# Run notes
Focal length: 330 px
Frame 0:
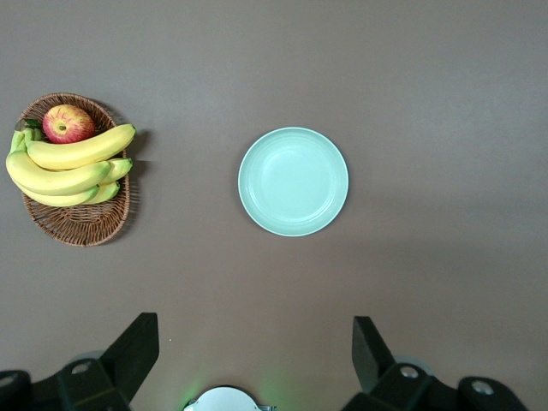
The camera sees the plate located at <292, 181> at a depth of 0.62 m.
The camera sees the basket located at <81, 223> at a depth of 0.65 m.
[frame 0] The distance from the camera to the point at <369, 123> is 0.60 m.
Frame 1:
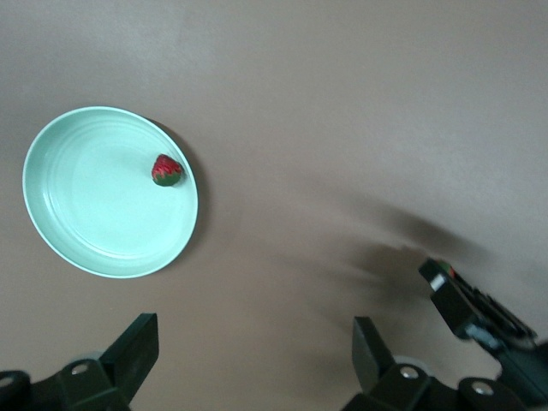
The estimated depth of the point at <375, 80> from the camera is 0.36 m.
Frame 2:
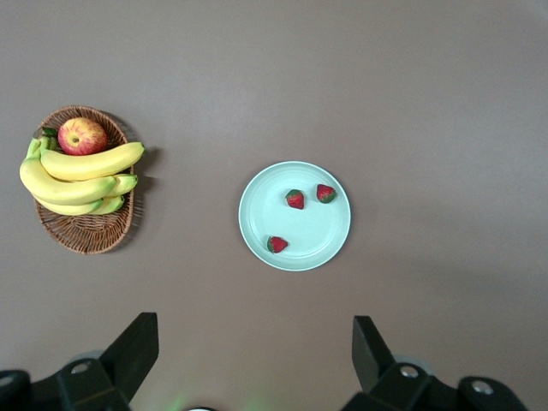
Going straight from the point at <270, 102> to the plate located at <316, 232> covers 0.25 m.
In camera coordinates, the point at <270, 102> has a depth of 0.59 m.
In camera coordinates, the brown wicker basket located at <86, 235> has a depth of 0.66 m.
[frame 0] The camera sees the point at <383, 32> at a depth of 0.57 m.
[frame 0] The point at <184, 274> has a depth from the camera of 0.67 m.
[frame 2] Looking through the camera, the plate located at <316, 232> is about 0.61 m away.
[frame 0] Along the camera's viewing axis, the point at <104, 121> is 0.59 m out.
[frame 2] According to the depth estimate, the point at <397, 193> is 0.58 m from the camera.
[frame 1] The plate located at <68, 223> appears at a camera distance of 0.40 m.
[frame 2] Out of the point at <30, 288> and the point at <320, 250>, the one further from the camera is the point at <30, 288>.
